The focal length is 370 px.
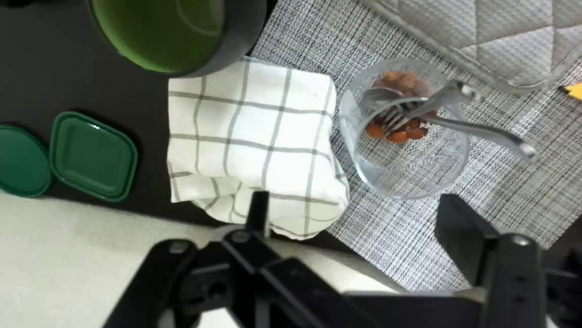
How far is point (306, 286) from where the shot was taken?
0.291ft

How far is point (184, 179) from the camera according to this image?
0.342 m

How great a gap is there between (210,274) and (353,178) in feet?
0.887

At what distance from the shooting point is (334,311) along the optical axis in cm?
7.9

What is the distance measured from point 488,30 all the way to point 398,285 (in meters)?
0.257

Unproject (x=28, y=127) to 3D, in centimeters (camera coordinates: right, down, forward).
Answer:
(-28.2, -3.9, 39.2)

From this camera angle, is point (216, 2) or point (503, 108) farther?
point (503, 108)

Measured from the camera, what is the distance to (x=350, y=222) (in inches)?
15.19

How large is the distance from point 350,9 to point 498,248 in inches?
9.48

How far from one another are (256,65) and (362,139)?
0.390ft

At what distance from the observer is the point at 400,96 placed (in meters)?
0.313

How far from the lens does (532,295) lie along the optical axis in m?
0.087

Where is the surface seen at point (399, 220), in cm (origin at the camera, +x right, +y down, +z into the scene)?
(10.9, 5.8, 37.8)

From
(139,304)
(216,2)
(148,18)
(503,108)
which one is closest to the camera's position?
(139,304)

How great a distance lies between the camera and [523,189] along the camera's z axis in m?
0.351

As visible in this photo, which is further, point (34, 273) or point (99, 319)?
point (34, 273)

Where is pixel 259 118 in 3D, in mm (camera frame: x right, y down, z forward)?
(-27, -38, 313)

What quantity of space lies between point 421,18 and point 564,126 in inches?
6.24

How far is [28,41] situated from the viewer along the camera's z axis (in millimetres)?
348

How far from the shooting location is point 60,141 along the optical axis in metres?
0.385

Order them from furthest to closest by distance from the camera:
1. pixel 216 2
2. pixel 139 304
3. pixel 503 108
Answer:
pixel 503 108, pixel 216 2, pixel 139 304

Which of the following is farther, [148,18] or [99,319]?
[99,319]

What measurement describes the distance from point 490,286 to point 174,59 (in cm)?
23.0
